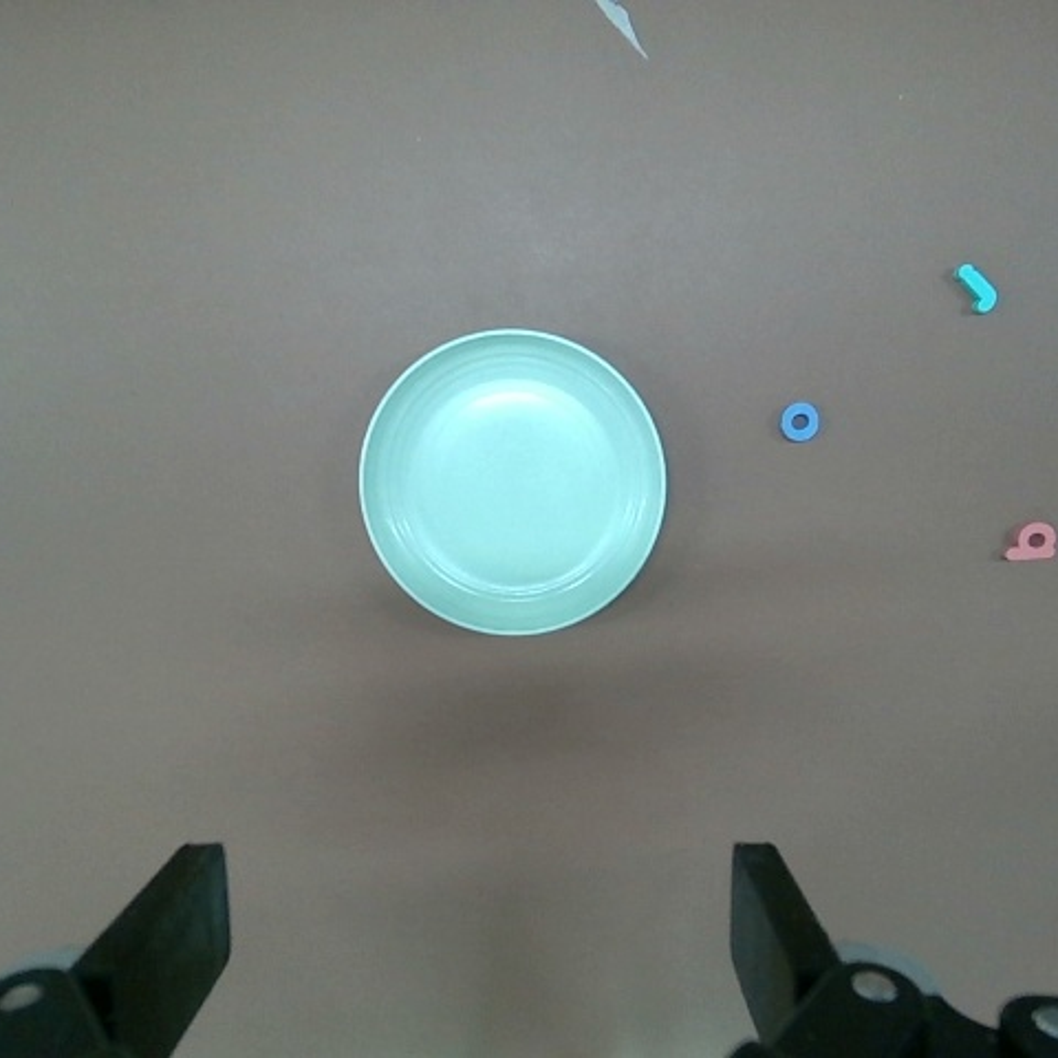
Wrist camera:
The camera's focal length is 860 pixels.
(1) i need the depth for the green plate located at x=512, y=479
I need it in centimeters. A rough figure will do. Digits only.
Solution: 57
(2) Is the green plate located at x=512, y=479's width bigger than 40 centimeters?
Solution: no
